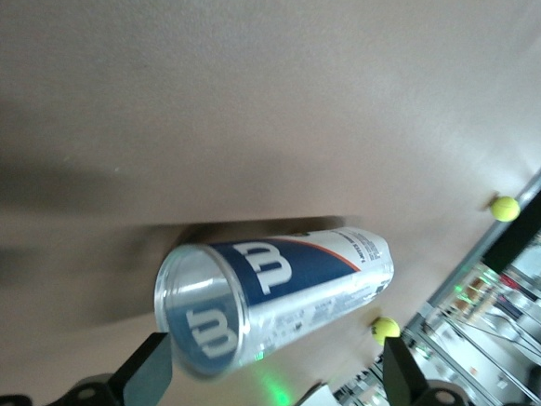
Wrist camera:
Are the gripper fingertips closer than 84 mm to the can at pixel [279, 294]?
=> yep
